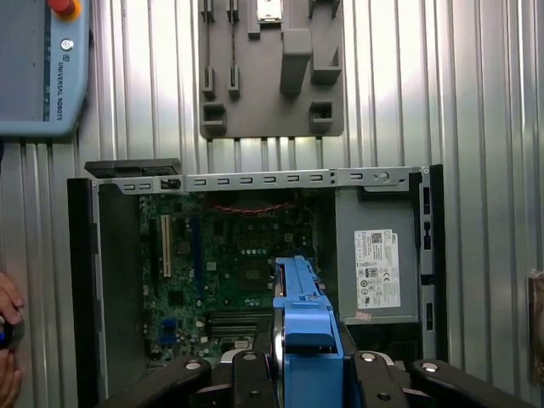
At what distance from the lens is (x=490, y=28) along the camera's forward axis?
489 mm

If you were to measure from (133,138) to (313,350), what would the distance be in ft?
1.513

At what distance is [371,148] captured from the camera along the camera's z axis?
1.613 feet

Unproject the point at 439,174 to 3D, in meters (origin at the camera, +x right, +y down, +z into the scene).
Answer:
(0.160, -0.032, 0.318)

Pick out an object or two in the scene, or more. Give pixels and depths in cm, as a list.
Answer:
- disk (306,323): 12.5 cm
- grey power-supply box (378,255): 33.3 cm
- teach pendant (42,68): 45.9 cm

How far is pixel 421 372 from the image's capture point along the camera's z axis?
10.2 centimetres

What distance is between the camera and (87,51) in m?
0.464

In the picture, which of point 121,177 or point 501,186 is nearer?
point 121,177

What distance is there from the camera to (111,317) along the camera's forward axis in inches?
13.76

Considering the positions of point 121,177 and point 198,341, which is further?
point 198,341

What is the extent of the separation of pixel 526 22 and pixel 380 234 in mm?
430

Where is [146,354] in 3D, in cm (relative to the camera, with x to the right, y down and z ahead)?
(-17.9, 20.9, 47.6)

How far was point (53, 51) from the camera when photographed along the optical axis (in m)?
0.458

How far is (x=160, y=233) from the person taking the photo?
0.474 metres

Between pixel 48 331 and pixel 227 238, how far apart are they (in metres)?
0.309

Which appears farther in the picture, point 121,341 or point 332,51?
point 332,51

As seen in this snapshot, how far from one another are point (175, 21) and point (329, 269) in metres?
0.417

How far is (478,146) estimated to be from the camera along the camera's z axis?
491 mm
